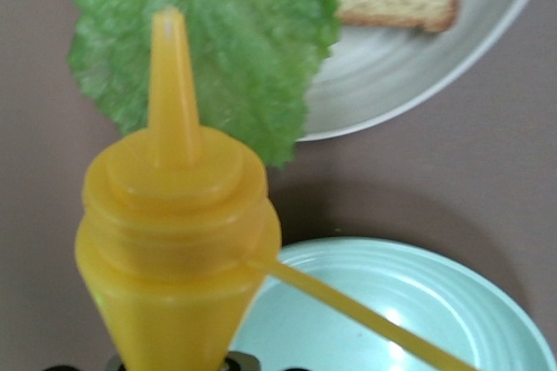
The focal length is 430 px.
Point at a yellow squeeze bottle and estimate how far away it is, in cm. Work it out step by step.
Position in the image: (175, 255)
Edge pixels: (83, 191), (247, 263)
Apparent size = sqrt((247 - 83)^2 + (263 - 191)^2) = 179 px
True size ≈ 4.0 cm
Depth = focal length * true size / apparent size = 430 * 4.0 / 179 = 9.6 cm
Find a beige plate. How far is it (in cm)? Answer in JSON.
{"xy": [442, 64], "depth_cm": 17.6}
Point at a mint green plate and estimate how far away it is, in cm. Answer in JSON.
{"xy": [449, 316], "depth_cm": 22.7}
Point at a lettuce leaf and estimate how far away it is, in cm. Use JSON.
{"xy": [217, 11], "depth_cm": 16.8}
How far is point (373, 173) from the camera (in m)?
0.218
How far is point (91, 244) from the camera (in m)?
0.096
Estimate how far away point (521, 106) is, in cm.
19.5
